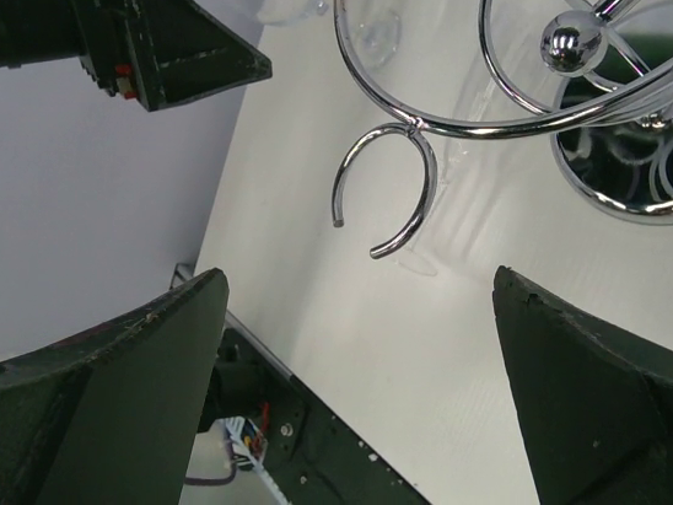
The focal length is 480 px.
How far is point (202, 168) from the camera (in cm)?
78.7
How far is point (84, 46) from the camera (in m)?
0.264
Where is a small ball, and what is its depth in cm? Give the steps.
Pixel: (575, 37)
Endpoints: (574, 11), (574, 76)
Size in the image = 76 - 11 = 65 px
Physical size ≈ 1.3 cm
Depth = focal length · physical size / size in the image = 480 · 1.3 / 65 = 9.6 cm
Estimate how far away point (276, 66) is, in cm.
68.2
